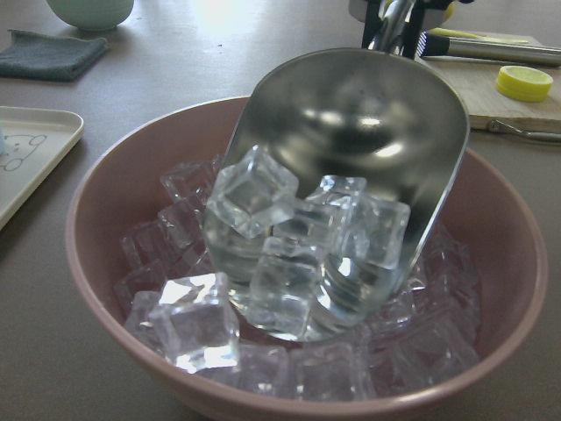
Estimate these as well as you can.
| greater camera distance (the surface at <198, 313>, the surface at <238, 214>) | the surface at <238, 214> |
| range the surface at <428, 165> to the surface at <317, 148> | 5.4 centimetres |
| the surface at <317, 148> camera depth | 20.7 centimetres |
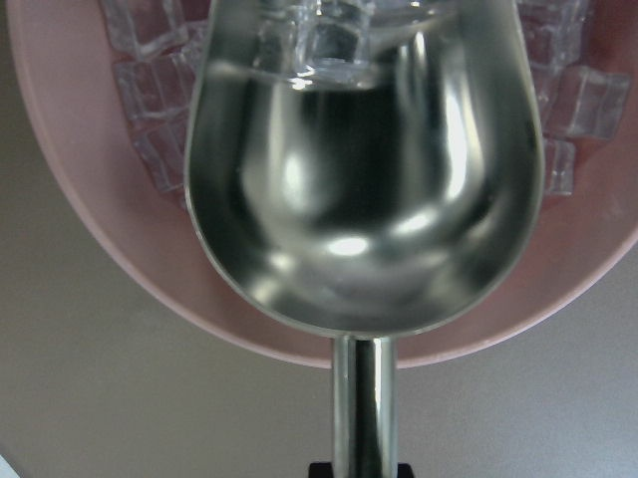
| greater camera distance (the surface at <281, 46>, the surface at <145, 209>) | the surface at <145, 209> |
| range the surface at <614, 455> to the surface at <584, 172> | 23.5 centimetres |
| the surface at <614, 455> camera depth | 30.0 centimetres |
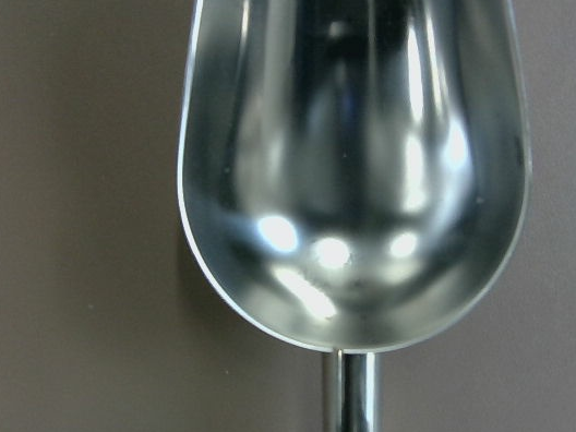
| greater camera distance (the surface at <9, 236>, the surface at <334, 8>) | the surface at <9, 236> |
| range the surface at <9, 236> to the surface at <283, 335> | 11.4 centimetres |
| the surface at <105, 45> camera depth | 18.6 centimetres |
